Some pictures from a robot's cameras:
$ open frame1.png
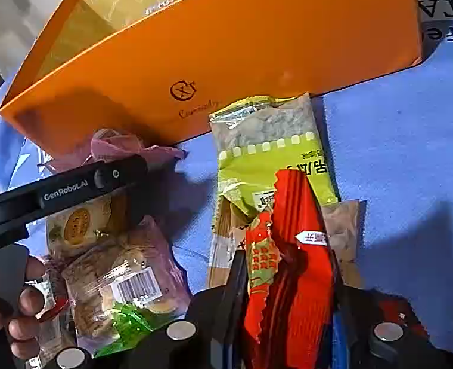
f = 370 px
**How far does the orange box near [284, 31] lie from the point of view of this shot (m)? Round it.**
0.22

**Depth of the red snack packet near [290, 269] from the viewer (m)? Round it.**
0.09

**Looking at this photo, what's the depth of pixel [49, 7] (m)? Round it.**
0.55

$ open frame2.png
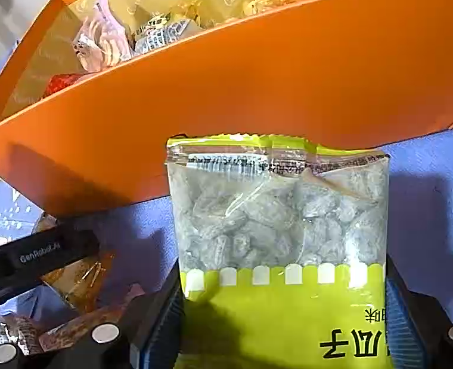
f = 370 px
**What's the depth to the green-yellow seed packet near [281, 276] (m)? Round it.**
0.10

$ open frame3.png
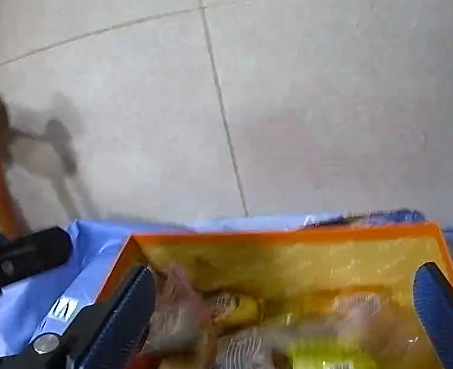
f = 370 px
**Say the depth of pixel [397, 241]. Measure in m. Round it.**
0.34

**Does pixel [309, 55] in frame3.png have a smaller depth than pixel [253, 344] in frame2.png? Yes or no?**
no

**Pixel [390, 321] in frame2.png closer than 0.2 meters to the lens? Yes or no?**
yes

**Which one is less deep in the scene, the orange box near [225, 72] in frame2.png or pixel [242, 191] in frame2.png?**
pixel [242, 191] in frame2.png

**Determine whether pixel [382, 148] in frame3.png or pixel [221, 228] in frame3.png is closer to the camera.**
pixel [382, 148] in frame3.png

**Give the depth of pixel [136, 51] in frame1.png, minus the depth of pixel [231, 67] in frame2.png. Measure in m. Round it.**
0.06

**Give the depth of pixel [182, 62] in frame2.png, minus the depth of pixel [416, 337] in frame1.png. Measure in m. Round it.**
0.10

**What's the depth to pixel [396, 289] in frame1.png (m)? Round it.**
0.18

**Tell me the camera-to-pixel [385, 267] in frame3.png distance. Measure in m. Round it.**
0.36

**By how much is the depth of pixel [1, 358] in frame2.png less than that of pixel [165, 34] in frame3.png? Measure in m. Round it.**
0.33

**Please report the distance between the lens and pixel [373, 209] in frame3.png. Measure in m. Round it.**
0.44

